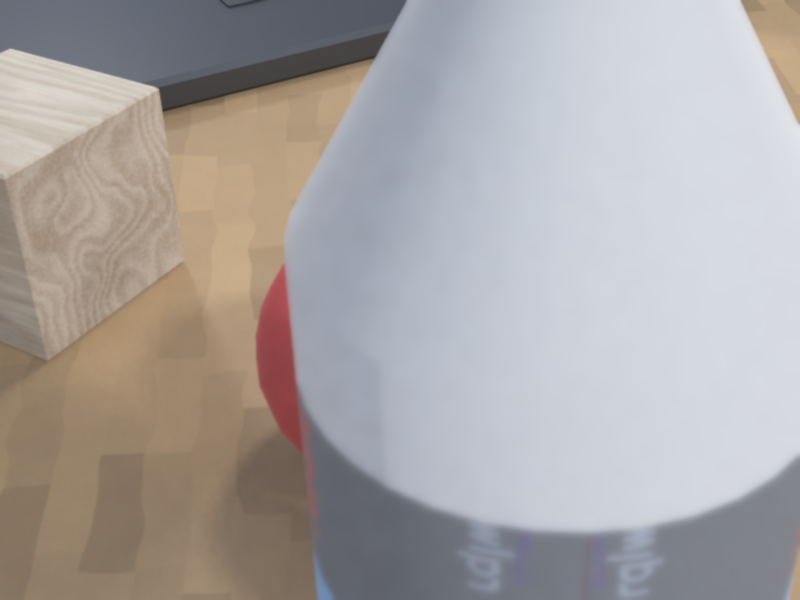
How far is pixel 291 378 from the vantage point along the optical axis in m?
0.250

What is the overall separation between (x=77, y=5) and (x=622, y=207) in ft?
1.326

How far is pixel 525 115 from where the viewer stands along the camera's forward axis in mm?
117

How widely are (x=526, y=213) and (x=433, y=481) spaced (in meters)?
0.030

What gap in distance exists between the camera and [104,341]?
0.325 m

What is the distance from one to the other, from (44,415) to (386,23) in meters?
0.215

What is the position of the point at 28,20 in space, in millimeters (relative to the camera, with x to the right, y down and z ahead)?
(-136, -103, 471)

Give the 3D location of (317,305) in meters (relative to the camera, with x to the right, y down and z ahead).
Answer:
(-0.008, 0.001, 0.131)

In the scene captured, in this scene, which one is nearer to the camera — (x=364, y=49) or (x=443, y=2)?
(x=443, y=2)

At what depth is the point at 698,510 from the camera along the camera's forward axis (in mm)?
129

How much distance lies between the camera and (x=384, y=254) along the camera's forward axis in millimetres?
125

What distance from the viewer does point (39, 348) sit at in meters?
0.317

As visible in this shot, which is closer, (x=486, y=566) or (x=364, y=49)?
(x=486, y=566)

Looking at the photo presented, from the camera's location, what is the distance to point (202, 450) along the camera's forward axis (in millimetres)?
289

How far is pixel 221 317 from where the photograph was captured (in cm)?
33.2

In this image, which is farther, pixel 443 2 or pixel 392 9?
pixel 392 9

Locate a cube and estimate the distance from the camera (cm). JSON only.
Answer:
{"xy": [78, 199], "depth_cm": 31.1}
